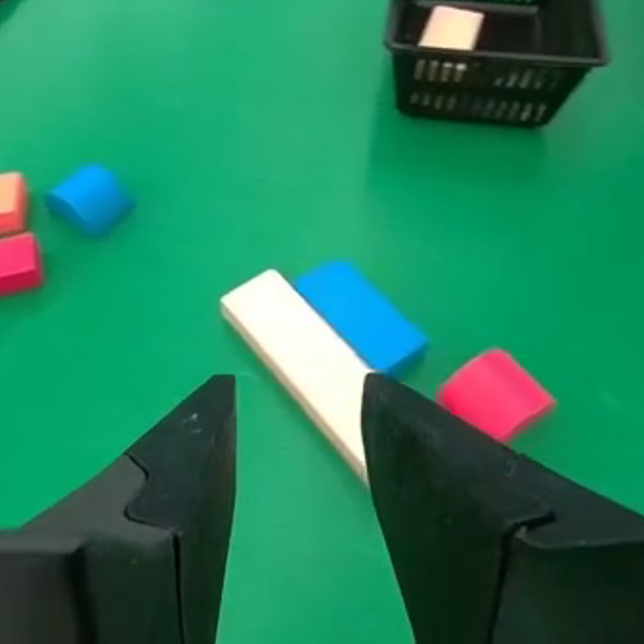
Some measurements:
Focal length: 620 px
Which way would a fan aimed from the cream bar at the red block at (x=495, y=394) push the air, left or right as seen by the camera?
right

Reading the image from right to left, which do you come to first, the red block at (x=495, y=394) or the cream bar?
the red block

